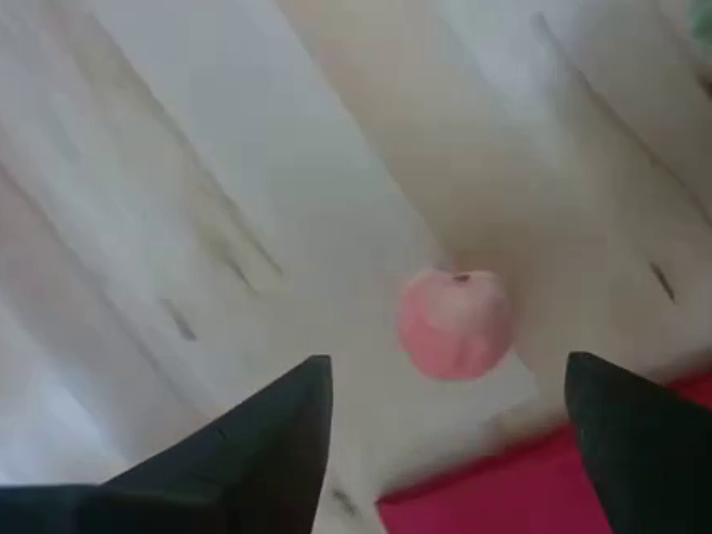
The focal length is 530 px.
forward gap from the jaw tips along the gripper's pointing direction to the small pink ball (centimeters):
2.2
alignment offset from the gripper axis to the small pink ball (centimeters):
right 0.3, up 0.4
